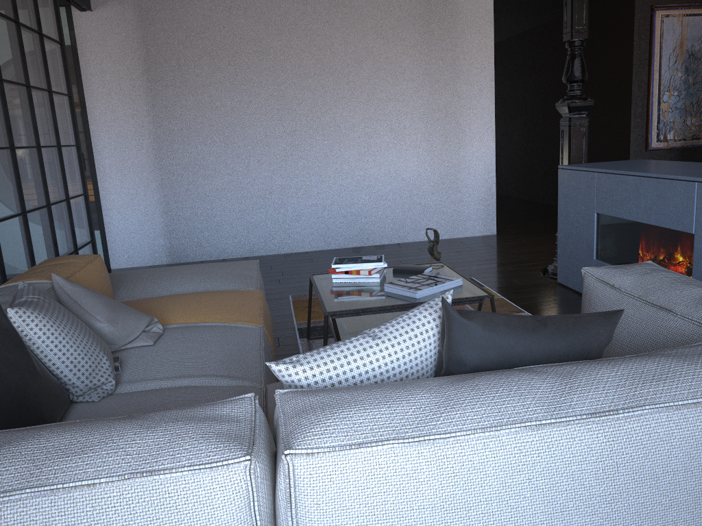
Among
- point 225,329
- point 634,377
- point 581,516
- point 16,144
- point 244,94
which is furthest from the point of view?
point 244,94

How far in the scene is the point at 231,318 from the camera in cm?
267

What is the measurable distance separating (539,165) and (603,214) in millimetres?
5209

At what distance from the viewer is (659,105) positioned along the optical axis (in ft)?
21.0

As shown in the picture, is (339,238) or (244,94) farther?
(339,238)

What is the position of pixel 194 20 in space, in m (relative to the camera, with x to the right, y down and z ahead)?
(-1.44, -2.28, 5.61)

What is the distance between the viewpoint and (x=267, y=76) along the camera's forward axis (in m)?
5.80

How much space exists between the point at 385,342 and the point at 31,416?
37.6 inches

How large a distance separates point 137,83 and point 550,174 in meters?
5.46

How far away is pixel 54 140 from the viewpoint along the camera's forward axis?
4204 millimetres

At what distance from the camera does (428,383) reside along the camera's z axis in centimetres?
120

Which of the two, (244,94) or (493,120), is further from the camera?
(493,120)

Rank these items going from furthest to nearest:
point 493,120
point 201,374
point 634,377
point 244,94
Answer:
point 493,120
point 244,94
point 201,374
point 634,377

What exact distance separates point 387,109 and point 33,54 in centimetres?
320

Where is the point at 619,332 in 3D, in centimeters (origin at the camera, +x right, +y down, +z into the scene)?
(78, 19, 177)

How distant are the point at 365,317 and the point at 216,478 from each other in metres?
2.24

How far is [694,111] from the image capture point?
646 cm

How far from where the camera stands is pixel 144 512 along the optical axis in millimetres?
969

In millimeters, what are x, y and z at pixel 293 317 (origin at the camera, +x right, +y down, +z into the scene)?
(-370, 327, 3930)

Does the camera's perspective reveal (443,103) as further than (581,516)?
Yes

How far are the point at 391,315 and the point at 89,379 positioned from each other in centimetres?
169

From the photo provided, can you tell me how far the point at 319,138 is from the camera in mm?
5991

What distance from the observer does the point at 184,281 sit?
11.3 feet
